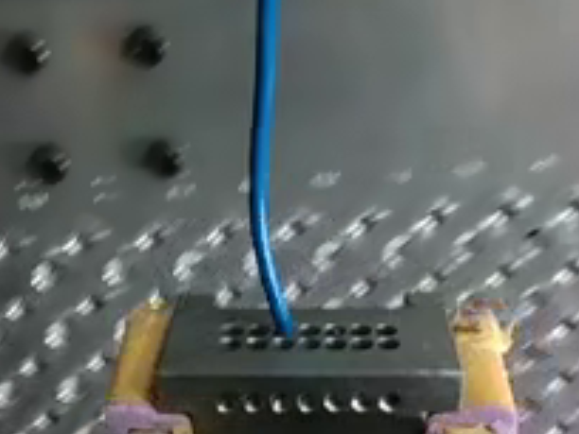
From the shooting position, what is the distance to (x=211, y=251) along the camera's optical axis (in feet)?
0.76

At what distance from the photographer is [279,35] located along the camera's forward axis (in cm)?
20.9

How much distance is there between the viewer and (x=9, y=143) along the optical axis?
0.707 feet

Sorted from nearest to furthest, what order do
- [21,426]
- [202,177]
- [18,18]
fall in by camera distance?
[18,18] < [202,177] < [21,426]

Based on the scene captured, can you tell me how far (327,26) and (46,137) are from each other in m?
0.07

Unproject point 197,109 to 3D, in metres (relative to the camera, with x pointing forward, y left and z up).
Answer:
(0.215, 0.023, 0.027)

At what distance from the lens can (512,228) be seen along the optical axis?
0.772 ft

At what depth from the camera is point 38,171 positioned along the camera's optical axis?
0.22 m

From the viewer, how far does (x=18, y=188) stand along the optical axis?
221 millimetres

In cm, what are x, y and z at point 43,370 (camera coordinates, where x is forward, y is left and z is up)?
(24.5, 7.0, -4.4)

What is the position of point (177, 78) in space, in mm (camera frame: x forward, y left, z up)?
(211, 28, 34)

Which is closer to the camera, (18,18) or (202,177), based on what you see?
(18,18)

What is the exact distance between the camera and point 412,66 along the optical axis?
0.21m

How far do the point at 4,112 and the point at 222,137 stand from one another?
0.05 meters

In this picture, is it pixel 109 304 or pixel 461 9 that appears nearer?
pixel 461 9

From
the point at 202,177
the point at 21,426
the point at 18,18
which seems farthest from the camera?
the point at 21,426

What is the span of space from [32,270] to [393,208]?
99 mm

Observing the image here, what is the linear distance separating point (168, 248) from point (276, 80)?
0.06 meters

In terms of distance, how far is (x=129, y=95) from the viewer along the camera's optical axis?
0.21 m

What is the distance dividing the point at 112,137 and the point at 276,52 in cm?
4.7

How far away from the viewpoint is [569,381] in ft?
0.85

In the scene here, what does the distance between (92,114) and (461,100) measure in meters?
0.09
